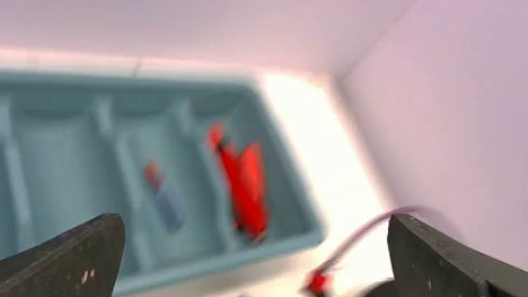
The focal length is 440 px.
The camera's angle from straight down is 47°.
